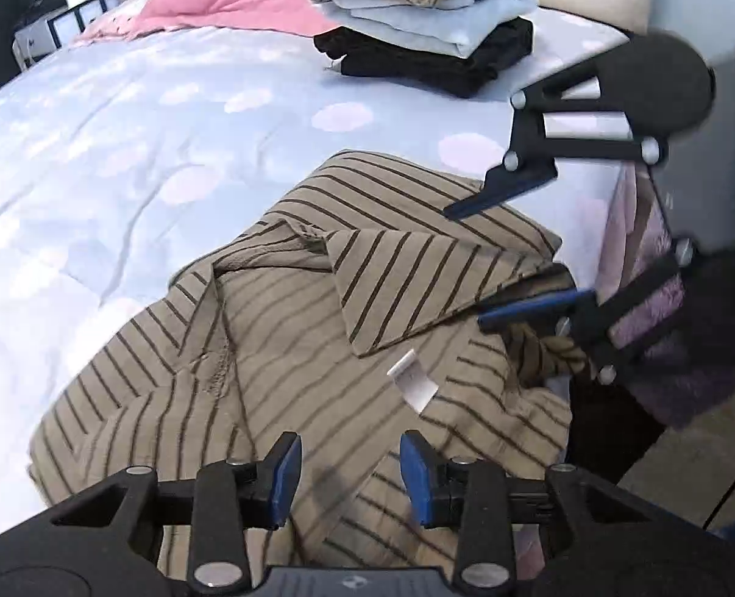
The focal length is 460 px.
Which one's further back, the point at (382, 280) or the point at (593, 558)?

The point at (382, 280)

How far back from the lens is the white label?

~7.9 inches

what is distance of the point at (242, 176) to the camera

~16.6 inches

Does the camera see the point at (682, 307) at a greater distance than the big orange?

Can't see any big orange

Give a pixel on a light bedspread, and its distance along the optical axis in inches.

(106, 171), 18.7 inches

